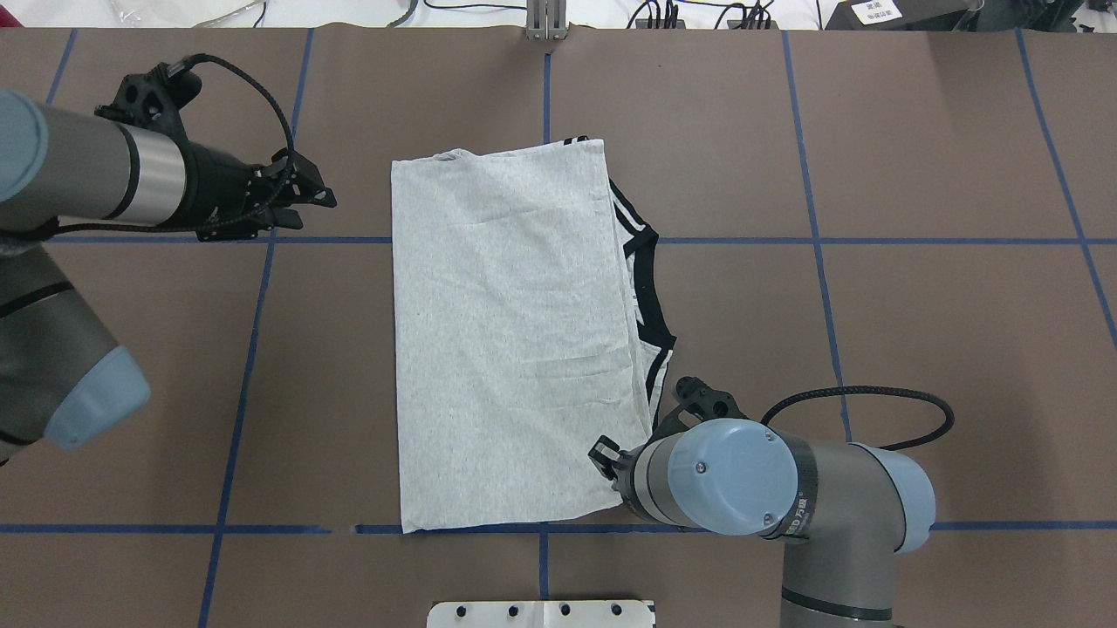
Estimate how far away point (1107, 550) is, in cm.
76.0
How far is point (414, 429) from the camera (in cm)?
78.5
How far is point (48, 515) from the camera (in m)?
0.755
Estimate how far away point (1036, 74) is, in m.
1.024
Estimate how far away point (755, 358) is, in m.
0.840
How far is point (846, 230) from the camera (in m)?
0.907
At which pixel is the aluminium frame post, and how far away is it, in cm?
(544, 19), 99.3 cm
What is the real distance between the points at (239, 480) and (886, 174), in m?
1.017
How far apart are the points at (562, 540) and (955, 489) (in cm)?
51.1
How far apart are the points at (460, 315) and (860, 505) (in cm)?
56.6
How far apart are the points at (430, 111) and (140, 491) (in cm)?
66.7
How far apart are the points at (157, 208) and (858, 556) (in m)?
0.583
